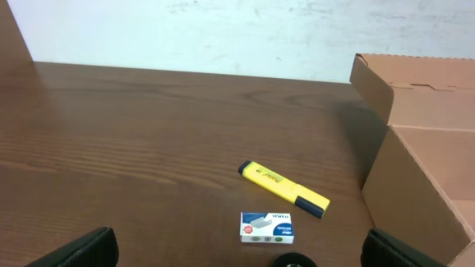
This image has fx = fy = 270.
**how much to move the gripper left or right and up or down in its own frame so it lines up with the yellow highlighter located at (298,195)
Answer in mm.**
Move 70 mm to the right and 111 mm down.

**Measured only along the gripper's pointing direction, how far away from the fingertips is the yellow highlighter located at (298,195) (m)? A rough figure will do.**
0.18 m in the pointing direction.

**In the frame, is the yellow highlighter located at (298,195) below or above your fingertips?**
In the frame, the yellow highlighter located at (298,195) is above the fingertips.

